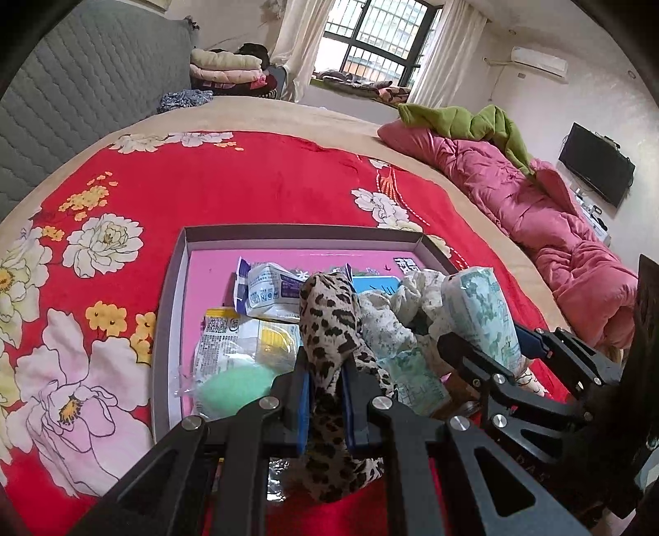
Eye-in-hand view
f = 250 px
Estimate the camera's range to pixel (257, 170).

Looks like 38.1 cm.

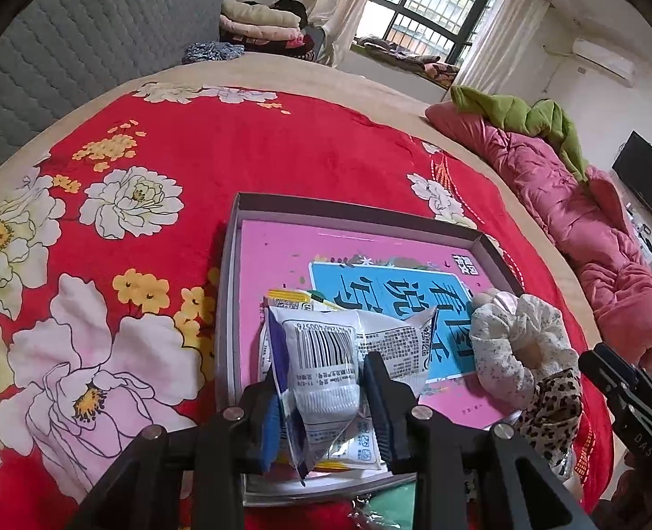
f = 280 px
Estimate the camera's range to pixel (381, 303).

Looks like 22.4 cm.

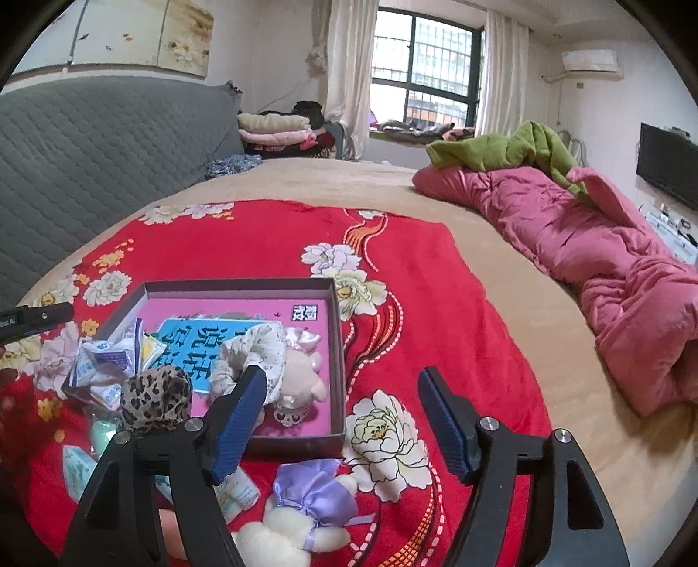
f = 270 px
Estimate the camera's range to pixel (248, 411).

Looks like 9.3 cm.

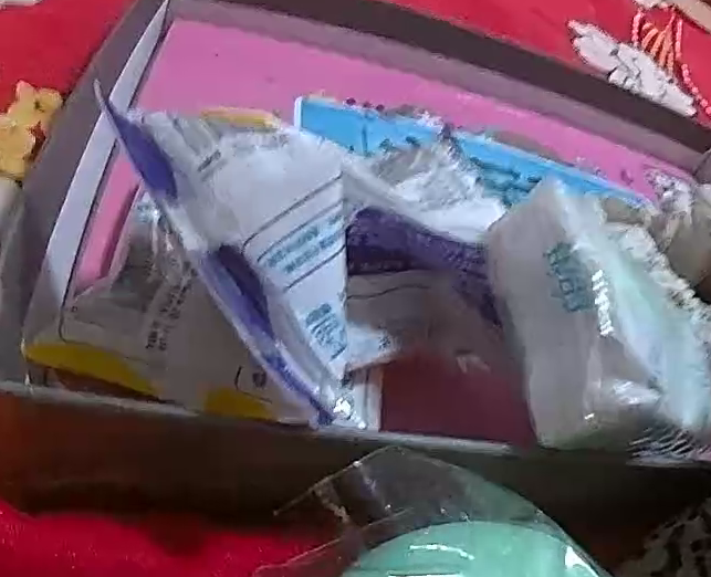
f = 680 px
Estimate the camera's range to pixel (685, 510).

Looks like 14.4 cm.

